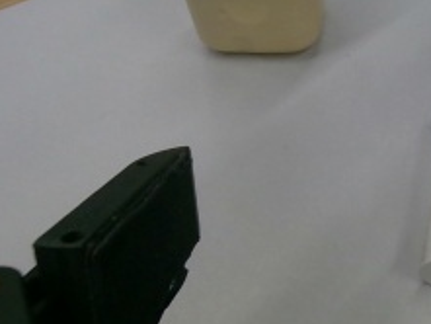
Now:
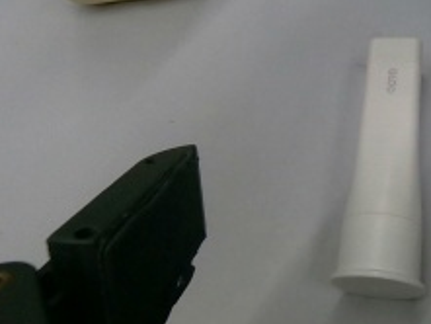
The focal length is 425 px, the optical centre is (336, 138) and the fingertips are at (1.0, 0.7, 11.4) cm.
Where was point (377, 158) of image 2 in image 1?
out of view
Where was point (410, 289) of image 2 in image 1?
out of view
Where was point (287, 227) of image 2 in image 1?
[377, 234]
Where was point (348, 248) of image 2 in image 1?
out of view
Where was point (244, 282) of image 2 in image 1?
[345, 269]
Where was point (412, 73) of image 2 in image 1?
out of view
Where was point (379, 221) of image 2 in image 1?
out of view
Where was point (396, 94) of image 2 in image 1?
out of view
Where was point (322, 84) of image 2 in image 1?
[403, 137]
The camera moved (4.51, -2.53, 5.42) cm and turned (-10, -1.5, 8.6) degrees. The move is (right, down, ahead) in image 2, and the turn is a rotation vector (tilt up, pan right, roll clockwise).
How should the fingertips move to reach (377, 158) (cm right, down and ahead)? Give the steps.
Match in image 1: out of view, so can't triangulate
Depth ≈ 13.1 cm
Right of the camera = (x - centre x) · depth / focal length = (377 - 336) · 13.1 / 425 = 1.3 cm
Down from the camera = (y - centre y) · depth / focal length = (158 - 138) · 13.1 / 425 = 0.6 cm
From the fingertips = (right, down, depth) - fingertips = (1.3, 0.6, 13.1) - (1.0, 0.7, 11.4) = (0.3, -0.1, 1.7) cm
Between the fingers? no
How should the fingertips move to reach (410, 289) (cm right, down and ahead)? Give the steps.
Match in image 1: out of view, so can't triangulate
Depth ≈ 11.8 cm
Right of the camera = (x - centre x) · depth / focal length = (410 - 336) · 11.8 / 425 = 2.1 cm
Down from the camera = (y - centre y) · depth / focal length = (289 - 138) · 11.8 / 425 = 4.2 cm
From the fingertips = (right, down, depth) - fingertips = (2.1, 4.2, 11.8) - (1.0, 0.7, 11.4) = (1.1, 3.5, 0.4) cm
Between the fingers? no
